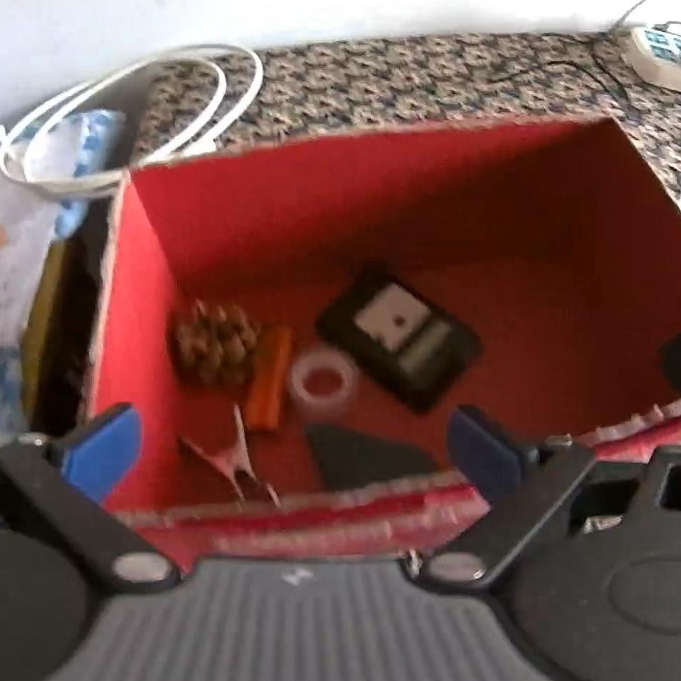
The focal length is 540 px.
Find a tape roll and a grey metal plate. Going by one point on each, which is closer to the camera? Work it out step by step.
Tape roll: at (322, 359), depth: about 32.3 cm
Grey metal plate: at (250, 648), depth: about 4.6 cm
Depths: 4.6 < 32.3
Closer to the camera: grey metal plate
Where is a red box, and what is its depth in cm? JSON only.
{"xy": [542, 233], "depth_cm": 35.4}
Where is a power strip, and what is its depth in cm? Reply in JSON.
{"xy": [651, 50], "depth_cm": 48.7}
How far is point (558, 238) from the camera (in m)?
0.36
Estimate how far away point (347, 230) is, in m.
0.34
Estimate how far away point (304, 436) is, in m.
0.31
